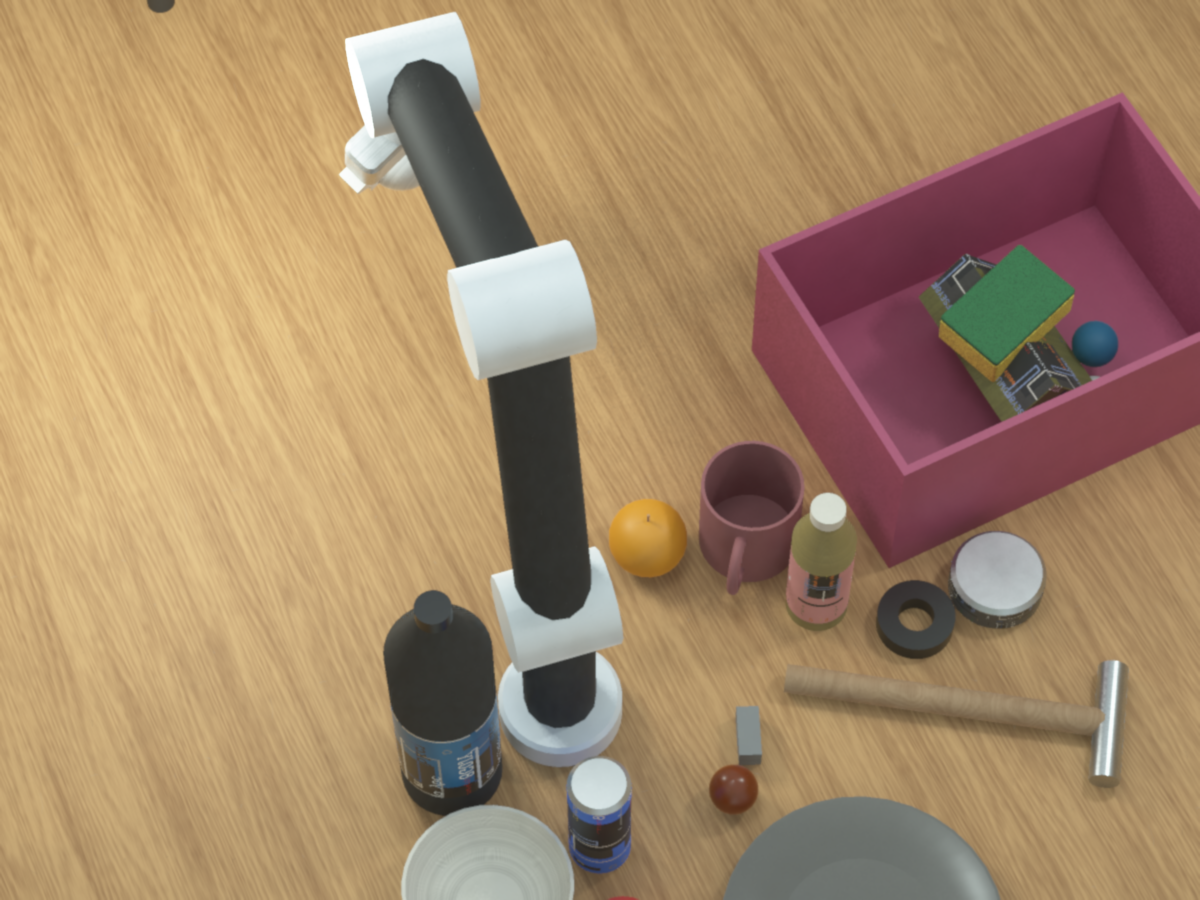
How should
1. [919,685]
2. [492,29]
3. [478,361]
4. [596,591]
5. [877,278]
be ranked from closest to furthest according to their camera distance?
1. [478,361]
2. [596,591]
3. [919,685]
4. [877,278]
5. [492,29]

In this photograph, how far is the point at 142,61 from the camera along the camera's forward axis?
2.99 metres

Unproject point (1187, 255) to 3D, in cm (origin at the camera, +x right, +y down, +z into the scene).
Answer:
(53.9, -17.8, 275.2)

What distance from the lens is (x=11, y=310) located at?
284.6cm

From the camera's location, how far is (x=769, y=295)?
269.7cm

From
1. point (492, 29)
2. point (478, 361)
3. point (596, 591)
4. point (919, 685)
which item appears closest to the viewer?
point (478, 361)

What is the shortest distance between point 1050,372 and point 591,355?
43.4 centimetres

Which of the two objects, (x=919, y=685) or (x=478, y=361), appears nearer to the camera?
(x=478, y=361)

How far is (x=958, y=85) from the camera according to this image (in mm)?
2971

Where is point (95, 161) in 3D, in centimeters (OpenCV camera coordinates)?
(-49.3, -28.2, 293.1)

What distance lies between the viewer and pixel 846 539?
2.56m

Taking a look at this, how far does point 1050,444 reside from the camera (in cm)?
264.9

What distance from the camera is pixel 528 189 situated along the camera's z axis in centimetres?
291.2

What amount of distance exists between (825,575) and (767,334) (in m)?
0.28

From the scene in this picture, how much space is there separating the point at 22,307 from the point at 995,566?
0.95 metres

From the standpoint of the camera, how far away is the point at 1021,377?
2.68 metres

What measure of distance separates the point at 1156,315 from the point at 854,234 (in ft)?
1.06

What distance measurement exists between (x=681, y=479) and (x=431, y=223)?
0.37 meters

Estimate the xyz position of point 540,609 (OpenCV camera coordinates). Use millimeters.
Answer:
(-48, 128, 2412)

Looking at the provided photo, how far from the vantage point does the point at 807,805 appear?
2.57 meters

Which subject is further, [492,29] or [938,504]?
[492,29]

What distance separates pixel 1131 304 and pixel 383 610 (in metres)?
0.77
